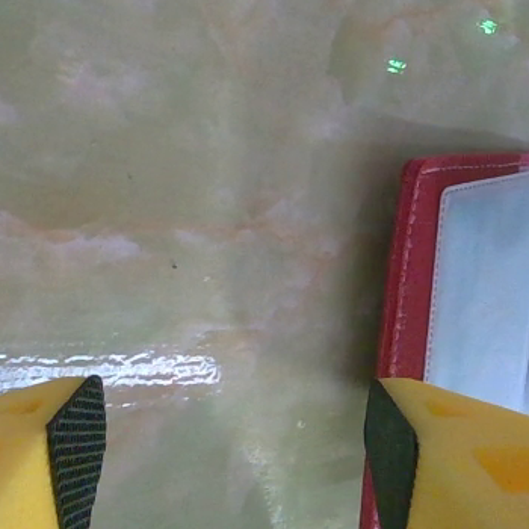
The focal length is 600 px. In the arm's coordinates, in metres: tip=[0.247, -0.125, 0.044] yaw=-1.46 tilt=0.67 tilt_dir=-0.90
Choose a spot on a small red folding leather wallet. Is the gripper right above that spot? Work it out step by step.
Small red folding leather wallet: at (426, 177)
Spot straight below the gripper: (141, 302)
Error right in the picture ≈ 0.069 m
Error up in the picture ≈ 0.023 m
Picture right, in the arm's axes = (cos(yaw), sin(yaw)) = (cos(-1.46), sin(-1.46)) = (0.111, -0.994)
Picture up, in the arm's axes = (-sin(yaw), cos(yaw)) = (0.994, 0.111)
Move = error right × picture right + error up × picture up = 0.069 × (0.111, -0.994) + 0.023 × (0.994, 0.111) = (0.031, -0.066) m
New position = tip + move = (0.247, -0.125) + (0.031, -0.066) = (0.278, -0.191) m
Length of the move = √(0.031² + (-0.066)²) = 0.073 m
Lined up (within 0.02 m)? 0.073 ≥ 0.02, so no
